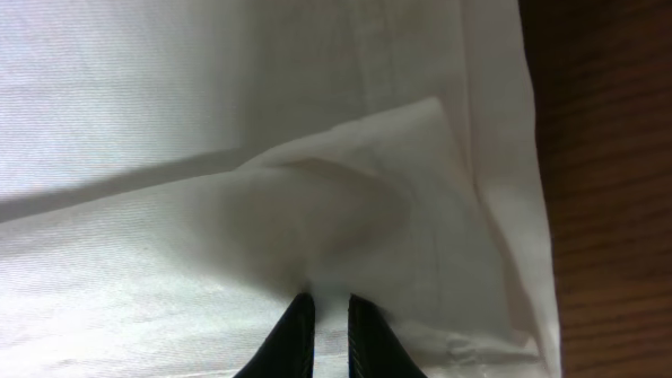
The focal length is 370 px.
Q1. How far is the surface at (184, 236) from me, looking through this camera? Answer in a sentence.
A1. It's roughly 89 mm from the lens.

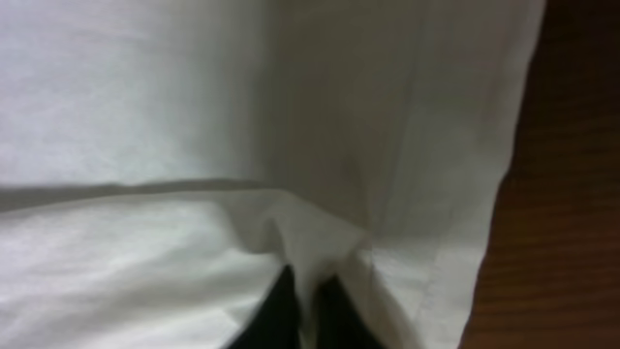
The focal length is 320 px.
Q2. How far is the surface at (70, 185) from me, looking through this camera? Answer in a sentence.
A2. It's roughly 98 mm from the lens.

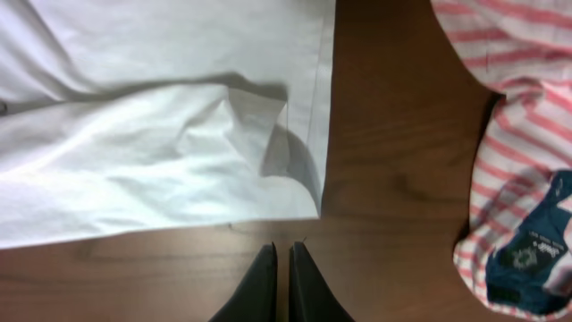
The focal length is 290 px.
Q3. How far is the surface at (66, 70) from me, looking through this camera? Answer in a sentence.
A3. It's roughly 226 mm from the lens.

